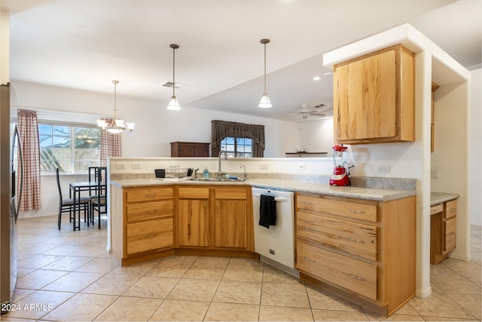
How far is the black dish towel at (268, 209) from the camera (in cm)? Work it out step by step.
Opposite edges: (268, 195), (267, 228)
Physical size ≈ 33.4 cm
Size in the image = √((268 - 267)² + (228 - 195)²) = 33 px
Focal length ≈ 260 px
Distance from the camera = focal length · physical size / size in the image = 260 · 33.4 / 33 = 263.2 cm
